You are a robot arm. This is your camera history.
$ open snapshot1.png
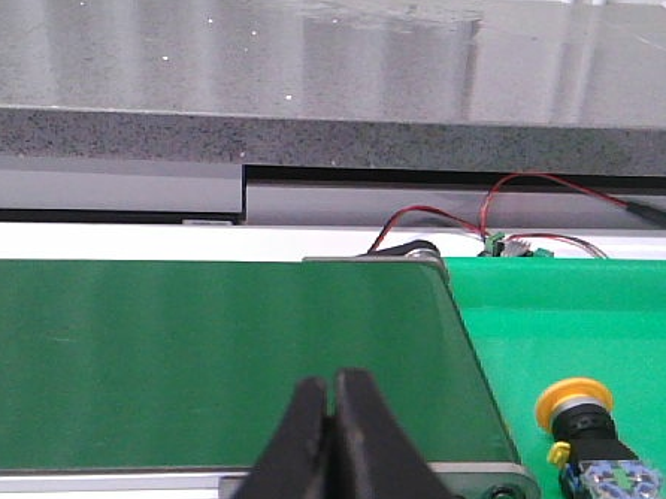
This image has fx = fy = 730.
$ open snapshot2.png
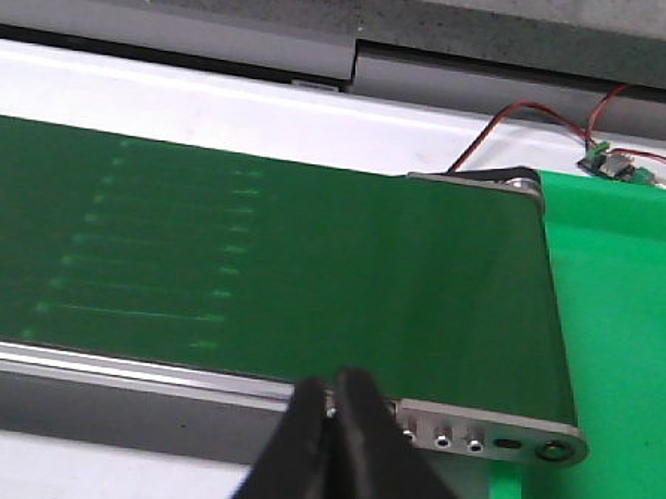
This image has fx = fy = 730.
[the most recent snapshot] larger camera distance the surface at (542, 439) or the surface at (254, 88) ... The surface at (254, 88).
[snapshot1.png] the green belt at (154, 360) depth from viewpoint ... 314 millimeters.
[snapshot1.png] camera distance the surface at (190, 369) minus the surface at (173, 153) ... -222 millimeters.
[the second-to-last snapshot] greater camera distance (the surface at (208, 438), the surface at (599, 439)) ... The surface at (599, 439).
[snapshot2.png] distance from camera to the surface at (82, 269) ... 337 millimeters.
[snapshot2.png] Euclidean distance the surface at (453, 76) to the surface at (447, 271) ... 253 millimeters.
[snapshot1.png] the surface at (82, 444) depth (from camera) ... 269 millimeters.
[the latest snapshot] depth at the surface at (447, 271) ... 366 millimeters.
